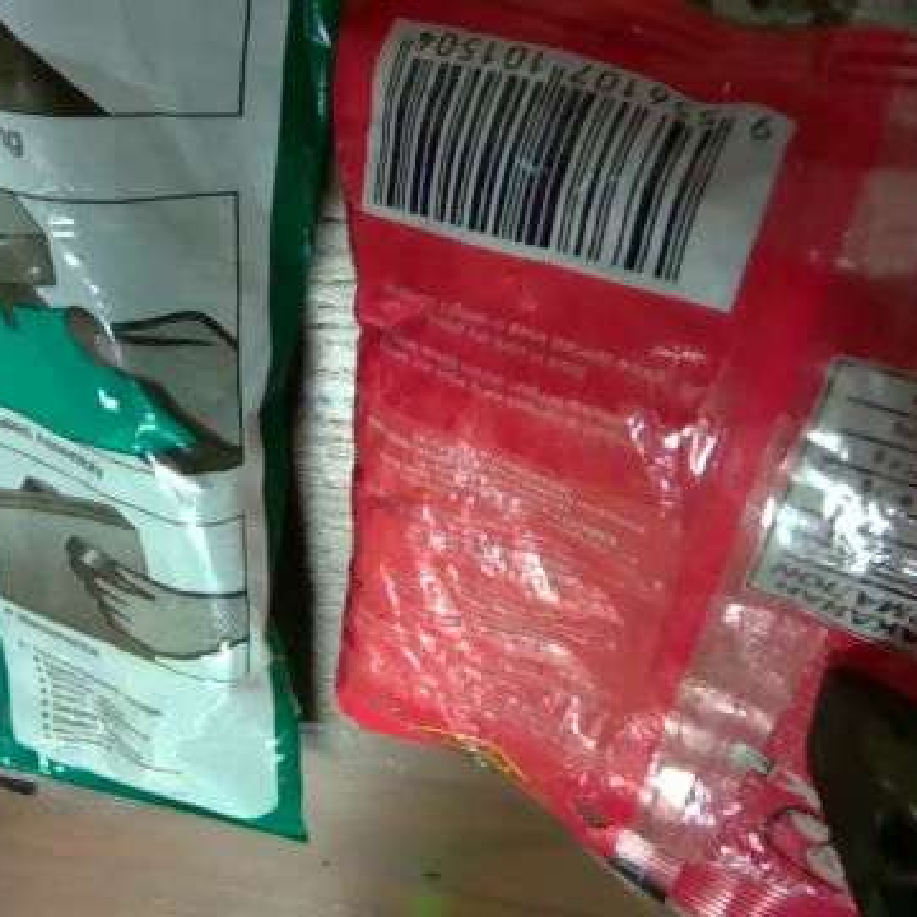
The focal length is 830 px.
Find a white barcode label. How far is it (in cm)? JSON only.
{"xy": [546, 156], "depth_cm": 8.3}
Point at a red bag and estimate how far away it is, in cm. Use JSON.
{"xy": [778, 266], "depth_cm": 7.9}
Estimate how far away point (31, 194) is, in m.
0.094
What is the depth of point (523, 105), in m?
0.083
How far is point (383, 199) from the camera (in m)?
0.093
